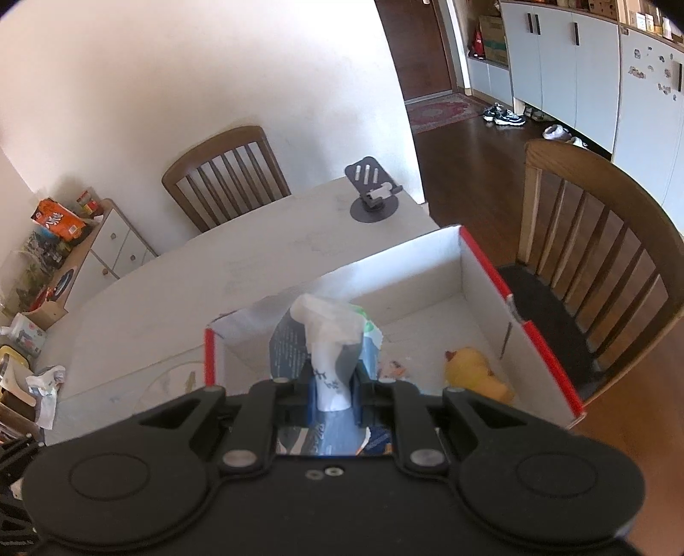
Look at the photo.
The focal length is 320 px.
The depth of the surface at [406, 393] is 88 millimeters.
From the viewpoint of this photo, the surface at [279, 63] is 916 millimeters away.
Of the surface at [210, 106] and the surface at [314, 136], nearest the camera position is the surface at [210, 106].
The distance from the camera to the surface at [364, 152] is 1261 millimeters.
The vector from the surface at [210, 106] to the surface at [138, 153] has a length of 352 millimeters.
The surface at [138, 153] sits 1009 millimeters from the camera.
